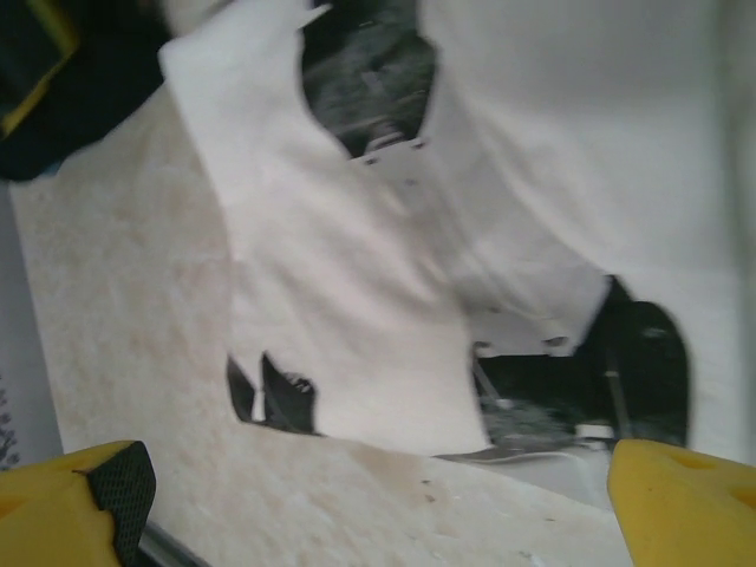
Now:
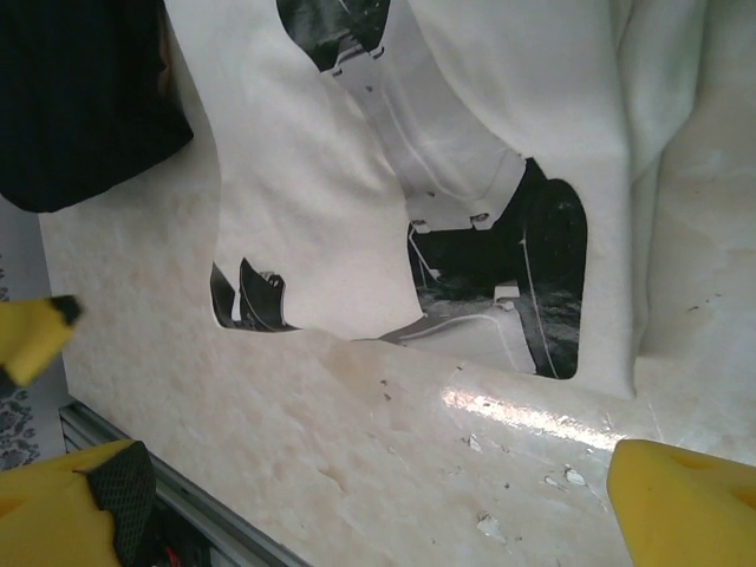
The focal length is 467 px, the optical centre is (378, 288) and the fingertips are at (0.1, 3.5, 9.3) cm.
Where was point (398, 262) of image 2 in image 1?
[459, 388]
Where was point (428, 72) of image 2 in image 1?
[484, 172]
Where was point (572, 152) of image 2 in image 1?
[668, 274]
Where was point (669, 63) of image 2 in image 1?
out of view
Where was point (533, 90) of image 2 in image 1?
[623, 206]
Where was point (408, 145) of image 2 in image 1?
[462, 251]
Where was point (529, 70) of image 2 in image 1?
[617, 182]
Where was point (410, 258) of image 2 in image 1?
[473, 384]
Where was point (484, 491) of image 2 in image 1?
out of view
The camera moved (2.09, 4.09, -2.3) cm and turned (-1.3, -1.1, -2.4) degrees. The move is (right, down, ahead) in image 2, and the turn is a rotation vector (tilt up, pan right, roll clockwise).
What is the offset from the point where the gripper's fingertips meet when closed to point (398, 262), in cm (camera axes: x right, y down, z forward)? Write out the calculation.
In image 1: (459, 388)
Lens distortion: small
With the camera's turn undone = (459, 388) rotated by (1.3, 1.1, 2.4) degrees = (464, 381)
Shift in y = 381 - 262 = 119 px
Pixels from centre = 381 - 288 = 93 px
Depth = (focal length · move down - pixels from centre · move ahead) / shift = (467 · 4.09 - 93 · (-2.3)) / 119 = (1910.03 - (-213.9)) / 119 = 2123.93 / 119 = 17.8 cm
Right of the camera = (x - centre x) · depth / focal length = (398 - 378) · 17.8 / 467 = 0.8 cm
Down from the camera = (y - centre y) · depth / focal length = (262 - 288) · 17.8 / 467 = -1.0 cm
From the fingertips = (right, down, depth) - fingertips = (0.8, -1.0, 17.8) - (0.1, 3.5, 9.3) = (0.7, -4.5, 8.5) cm
Between the fingers? no
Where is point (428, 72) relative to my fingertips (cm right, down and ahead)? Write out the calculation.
In image 1: (484, 172)
Lens distortion: small
With the camera's turn undone = (484, 172) rotated by (1.3, 1.1, 2.4) degrees = (499, 165)
Shift in y = 165 - 72 = 93 px
Pixels from centre = 165 - 288 = -123 px
Depth = (focal length · move down - pixels from centre · move ahead) / shift = (467 · 4.09 - (-123) · (-2.3)) / 93 = (1910.03 - 282.9) / 93 = 1627.13 / 93 = 17.5 cm
Right of the camera = (x - centre x) · depth / focal length = (428 - 378) · 17.5 / 467 = 1.9 cm
Down from the camera = (y - centre y) · depth / focal length = (72 - 288) · 17.5 / 467 = -8.1 cm
From the fingertips = (right, down, depth) - fingertips = (1.9, -8.1, 17.5) - (0.1, 3.5, 9.3) = (1.8, -11.6, 8.2) cm
Between the fingers? no
